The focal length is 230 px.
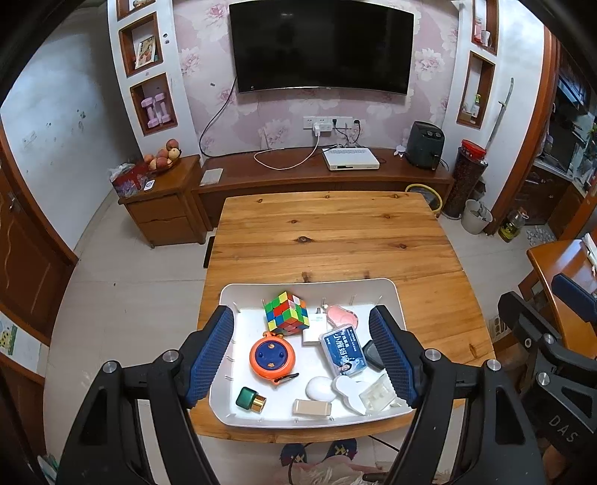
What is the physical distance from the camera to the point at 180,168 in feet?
3.99

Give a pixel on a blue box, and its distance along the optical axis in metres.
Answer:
(341, 354), 0.344 metres

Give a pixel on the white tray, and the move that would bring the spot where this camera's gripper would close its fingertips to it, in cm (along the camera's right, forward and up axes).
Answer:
(309,285), offset (1.8, 26.6, -2.8)

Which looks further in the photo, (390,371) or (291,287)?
(291,287)

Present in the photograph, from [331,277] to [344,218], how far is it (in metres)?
0.20

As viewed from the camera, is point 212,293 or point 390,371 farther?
point 212,293

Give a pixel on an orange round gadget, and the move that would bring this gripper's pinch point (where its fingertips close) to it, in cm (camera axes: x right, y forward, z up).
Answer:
(272,358), offset (-4.3, 20.8, -14.0)

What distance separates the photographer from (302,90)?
3.864 ft

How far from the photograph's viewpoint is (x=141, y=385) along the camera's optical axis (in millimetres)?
62

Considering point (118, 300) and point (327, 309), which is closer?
point (327, 309)

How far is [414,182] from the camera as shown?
1.29m

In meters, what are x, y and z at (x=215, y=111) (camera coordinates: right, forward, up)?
(-0.541, 1.224, 0.896)

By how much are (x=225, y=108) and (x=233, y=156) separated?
0.36 m

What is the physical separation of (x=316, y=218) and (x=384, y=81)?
1163 mm

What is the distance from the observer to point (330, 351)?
345 millimetres

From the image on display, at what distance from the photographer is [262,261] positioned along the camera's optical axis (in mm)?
529

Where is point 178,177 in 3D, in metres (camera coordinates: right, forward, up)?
(-0.702, 1.152, 0.422)

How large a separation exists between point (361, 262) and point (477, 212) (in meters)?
1.57

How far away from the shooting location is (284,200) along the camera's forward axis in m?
0.67

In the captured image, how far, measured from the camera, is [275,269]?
515mm
